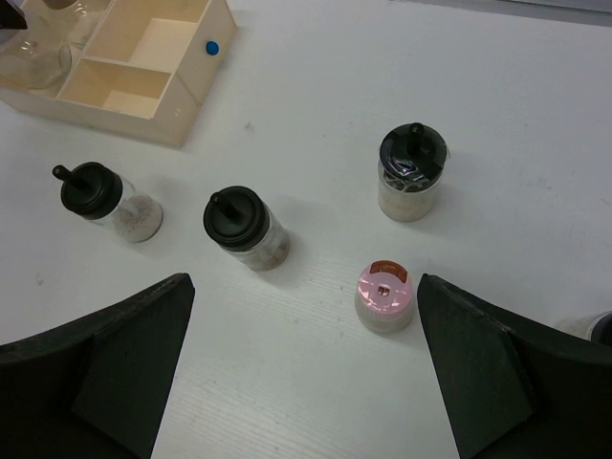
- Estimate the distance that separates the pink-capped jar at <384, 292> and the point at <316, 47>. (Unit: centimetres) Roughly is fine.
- 40 cm
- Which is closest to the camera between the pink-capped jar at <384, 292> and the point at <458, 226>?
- The pink-capped jar at <384, 292>
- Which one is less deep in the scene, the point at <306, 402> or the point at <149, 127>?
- The point at <306, 402>
